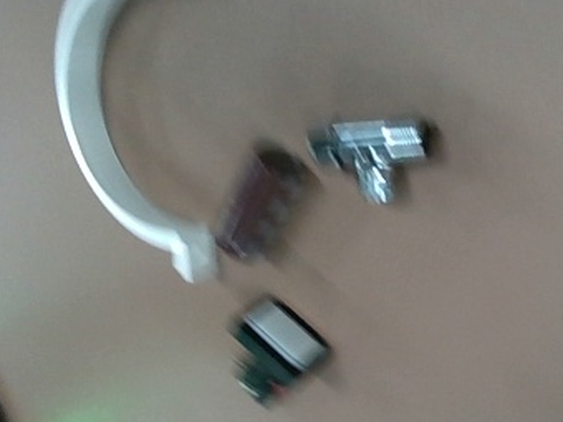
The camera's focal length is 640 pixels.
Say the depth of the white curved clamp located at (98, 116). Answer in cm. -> 42.9 centimeters
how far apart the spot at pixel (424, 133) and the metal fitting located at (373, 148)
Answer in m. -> 0.027 meters
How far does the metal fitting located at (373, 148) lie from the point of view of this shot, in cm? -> 30.4 centimeters
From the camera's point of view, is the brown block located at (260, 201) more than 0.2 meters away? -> yes
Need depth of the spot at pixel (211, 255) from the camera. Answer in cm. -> 39.6 centimeters
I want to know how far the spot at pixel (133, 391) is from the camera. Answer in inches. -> 19.0 inches
